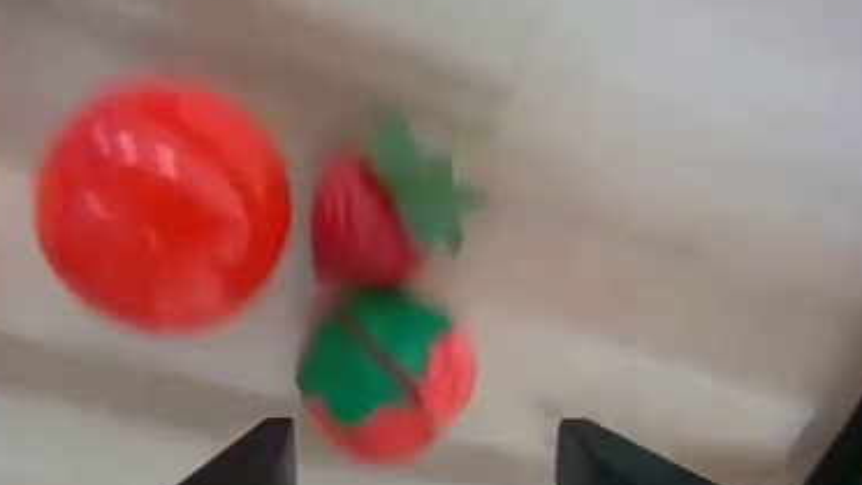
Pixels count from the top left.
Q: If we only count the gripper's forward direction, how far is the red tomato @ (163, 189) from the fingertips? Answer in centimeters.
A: About 5.5 cm
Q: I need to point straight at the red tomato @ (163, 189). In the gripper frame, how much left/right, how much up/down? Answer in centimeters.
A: Left 5.2 cm, then up 2.7 cm
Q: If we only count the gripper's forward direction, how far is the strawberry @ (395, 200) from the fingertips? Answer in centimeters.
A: About 7.2 cm
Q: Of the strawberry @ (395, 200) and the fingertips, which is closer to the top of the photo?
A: The strawberry @ (395, 200)
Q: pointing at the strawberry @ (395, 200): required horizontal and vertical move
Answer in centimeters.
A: Left 0.6 cm, then up 2.2 cm
